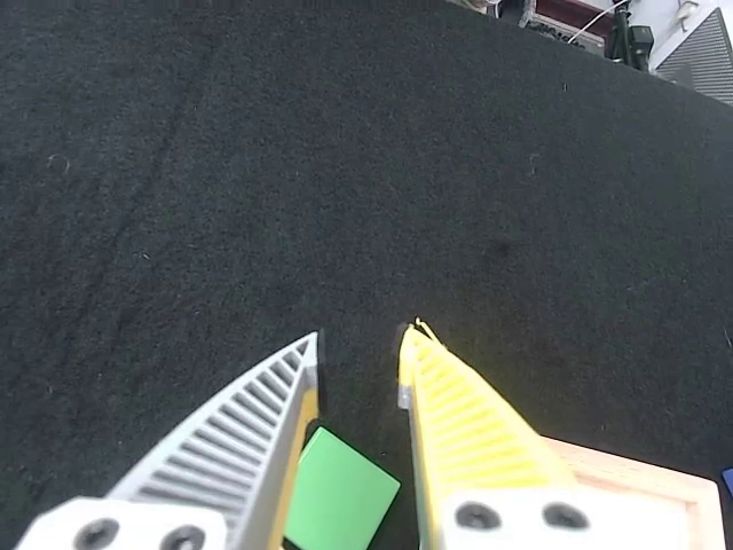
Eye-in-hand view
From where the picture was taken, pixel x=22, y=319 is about 18 cm away.
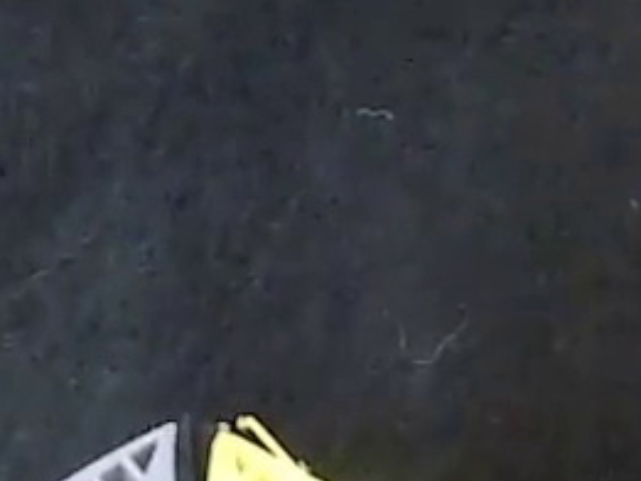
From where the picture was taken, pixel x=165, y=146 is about 14 cm away.
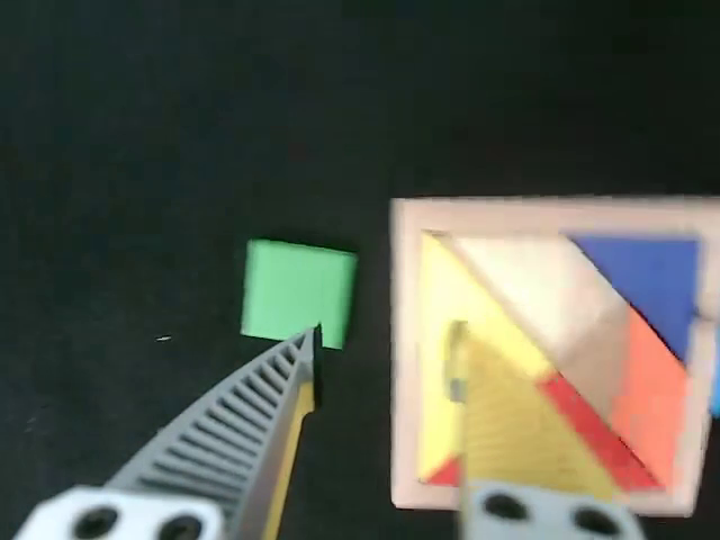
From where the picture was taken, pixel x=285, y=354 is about 11 cm away.
